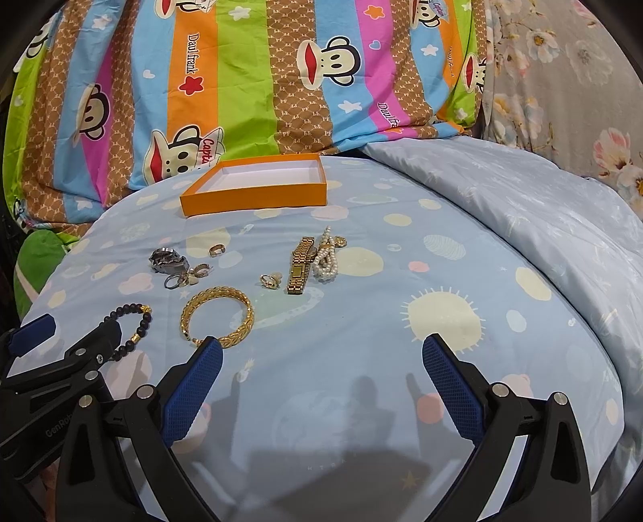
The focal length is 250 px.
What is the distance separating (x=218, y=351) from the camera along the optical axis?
0.102 m

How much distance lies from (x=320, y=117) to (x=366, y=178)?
0.269 meters

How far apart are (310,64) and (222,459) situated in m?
0.802

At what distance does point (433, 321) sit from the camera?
0.170m

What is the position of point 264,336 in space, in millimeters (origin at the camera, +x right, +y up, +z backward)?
(-40, -45, -163)

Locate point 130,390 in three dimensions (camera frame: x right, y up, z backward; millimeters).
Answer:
(-133, -83, -118)

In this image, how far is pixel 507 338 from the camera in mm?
150

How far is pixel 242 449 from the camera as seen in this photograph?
0.102m

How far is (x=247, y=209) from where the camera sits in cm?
31.8

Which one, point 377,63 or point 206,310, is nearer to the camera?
point 206,310

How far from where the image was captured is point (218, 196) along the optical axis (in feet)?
0.992

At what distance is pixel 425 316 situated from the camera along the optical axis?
0.174m

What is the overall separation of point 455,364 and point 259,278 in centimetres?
16.9

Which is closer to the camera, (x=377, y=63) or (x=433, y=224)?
(x=433, y=224)

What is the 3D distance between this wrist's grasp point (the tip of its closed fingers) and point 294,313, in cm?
5.5

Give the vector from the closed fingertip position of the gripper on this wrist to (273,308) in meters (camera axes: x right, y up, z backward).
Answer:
(-0.038, 0.008, -0.053)

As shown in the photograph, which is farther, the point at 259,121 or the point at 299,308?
the point at 259,121

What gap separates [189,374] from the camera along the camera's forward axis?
7.6 cm

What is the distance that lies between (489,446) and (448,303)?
155 millimetres

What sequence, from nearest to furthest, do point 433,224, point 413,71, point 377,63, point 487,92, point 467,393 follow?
point 467,393
point 433,224
point 377,63
point 413,71
point 487,92

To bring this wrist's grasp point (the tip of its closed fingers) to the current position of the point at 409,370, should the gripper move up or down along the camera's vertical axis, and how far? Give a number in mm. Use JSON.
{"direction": "down", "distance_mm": 26}

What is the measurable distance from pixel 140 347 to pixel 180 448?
8.9 centimetres

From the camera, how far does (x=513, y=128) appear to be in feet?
2.433

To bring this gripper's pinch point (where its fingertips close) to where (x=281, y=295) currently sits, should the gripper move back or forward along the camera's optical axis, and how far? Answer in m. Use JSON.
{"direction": "forward", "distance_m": 0.065}

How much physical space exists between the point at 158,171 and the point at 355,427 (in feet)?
2.059

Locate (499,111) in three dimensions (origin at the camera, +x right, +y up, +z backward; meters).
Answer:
(0.797, 0.723, -0.739)

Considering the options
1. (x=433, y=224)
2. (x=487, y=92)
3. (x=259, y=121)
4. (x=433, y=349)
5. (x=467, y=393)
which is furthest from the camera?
(x=487, y=92)
